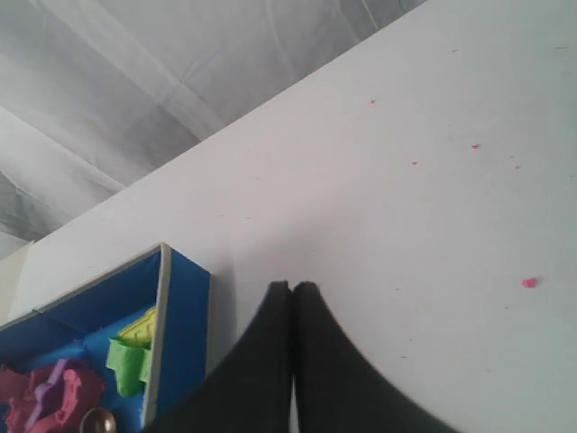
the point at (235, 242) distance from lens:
0.556 m
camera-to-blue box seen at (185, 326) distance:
0.460 m
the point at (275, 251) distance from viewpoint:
0.513 m
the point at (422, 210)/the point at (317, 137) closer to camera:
the point at (422, 210)
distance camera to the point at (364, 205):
0.482 m
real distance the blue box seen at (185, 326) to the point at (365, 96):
0.362 m
